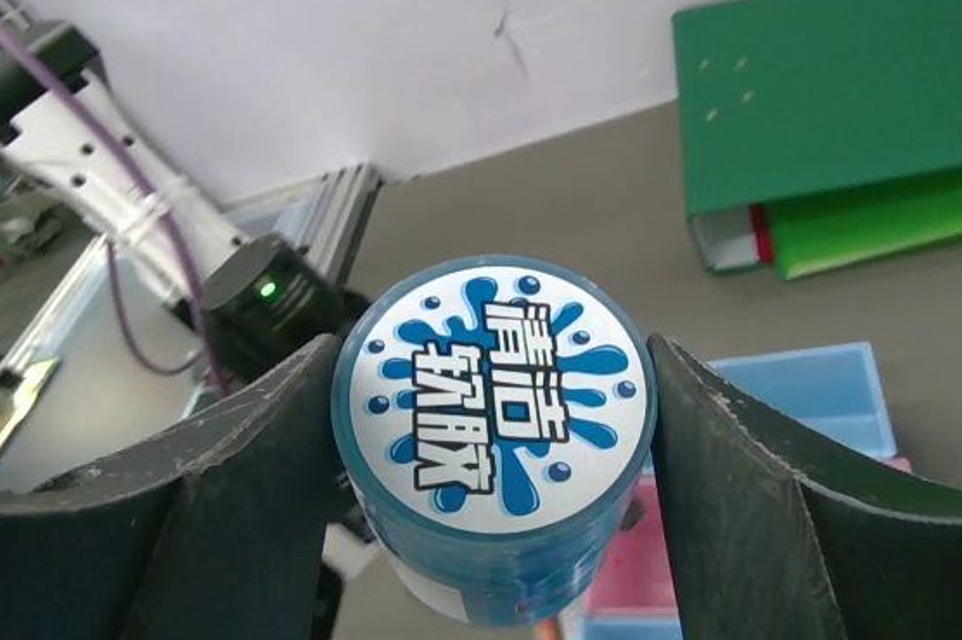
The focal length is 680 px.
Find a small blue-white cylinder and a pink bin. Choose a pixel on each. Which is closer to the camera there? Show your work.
Small blue-white cylinder: pixel (493, 407), depth ≈ 12.7 cm
Pink bin: pixel (632, 585), depth ≈ 41.6 cm
Compare the depths: 12.7 < 41.6
Closer: small blue-white cylinder
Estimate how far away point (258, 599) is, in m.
0.091
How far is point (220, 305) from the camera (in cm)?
33.4
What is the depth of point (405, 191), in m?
0.875
